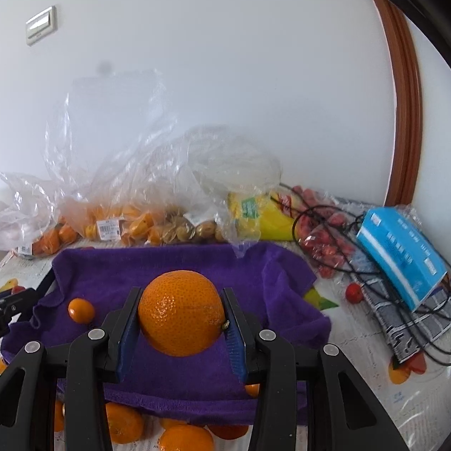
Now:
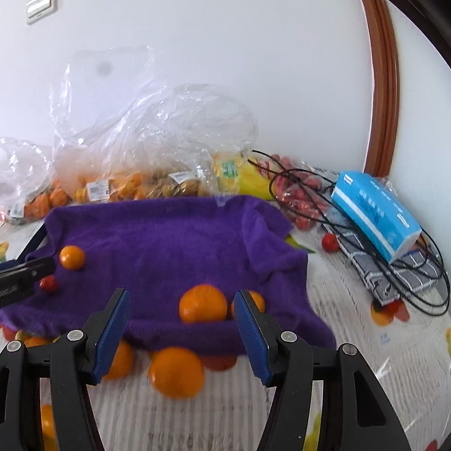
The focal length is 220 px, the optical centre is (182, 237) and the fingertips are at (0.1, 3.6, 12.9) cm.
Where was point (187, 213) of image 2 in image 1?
[204, 262]
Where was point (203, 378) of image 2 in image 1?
[213, 445]
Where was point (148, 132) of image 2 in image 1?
[159, 172]
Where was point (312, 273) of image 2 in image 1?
[333, 332]
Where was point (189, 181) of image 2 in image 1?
[206, 223]
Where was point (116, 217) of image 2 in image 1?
[128, 263]
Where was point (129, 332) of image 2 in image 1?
[140, 405]
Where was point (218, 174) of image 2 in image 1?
[237, 216]
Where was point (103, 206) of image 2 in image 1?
[114, 251]
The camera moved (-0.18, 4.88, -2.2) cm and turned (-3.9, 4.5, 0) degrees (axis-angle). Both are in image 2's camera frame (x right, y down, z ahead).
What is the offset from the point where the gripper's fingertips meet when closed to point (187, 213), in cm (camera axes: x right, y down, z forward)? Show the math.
Same point in image 1: (204, 262)
Lens distortion: small
With the camera's turn undone = (204, 262) rotated by (3.9, -4.5, 0) degrees = (187, 247)
Disparity in y = 247 - 213 = 34 px
Pixels from centre = 247 - 237 = 10 px
Depth = (focal length × move down - pixels from centre × move ahead) / disparity = (220 × 4.88 - 10 × (-2.2)) / 34 = (1073.6 - (-22)) / 34 = 1095.6 / 34 = 32.2 cm
Right of the camera = (x - centre x) × depth / focal length = (187 - 182) × 32.2 / 220 = 0.7 cm
Down from the camera = (y - centre y) × depth / focal length = (213 - 237) × 32.2 / 220 = -3.5 cm
Offset = (right, down, depth) - fingertips = (0.7, -3.5, 32.2) - (0.1, 3.6, 12.9) = (0.6, -7.1, 19.3) cm
If I closed now, would that point be between the fingertips? no
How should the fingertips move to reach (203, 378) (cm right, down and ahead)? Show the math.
Same point in image 1: (213, 445)
Lens distortion: too large to triangulate
Depth ≈ 14.0 cm
Right of the camera ≈ 1.6 cm
Down from the camera ≈ 10.6 cm
Offset = (right, down, depth) - fingertips = (1.6, 10.6, 14.0) - (0.1, 3.6, 12.9) = (1.5, 7.0, 1.1) cm
If I closed now, would that point be between the fingertips? no
